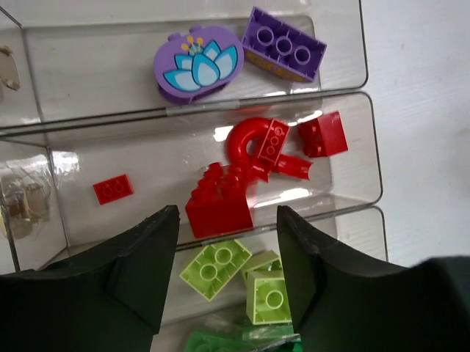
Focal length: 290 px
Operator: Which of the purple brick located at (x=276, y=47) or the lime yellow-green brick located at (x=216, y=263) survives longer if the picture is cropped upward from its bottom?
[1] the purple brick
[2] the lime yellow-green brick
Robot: [1]
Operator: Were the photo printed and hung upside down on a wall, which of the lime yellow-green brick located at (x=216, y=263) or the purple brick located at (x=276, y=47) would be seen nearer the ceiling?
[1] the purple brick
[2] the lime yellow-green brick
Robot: [2]
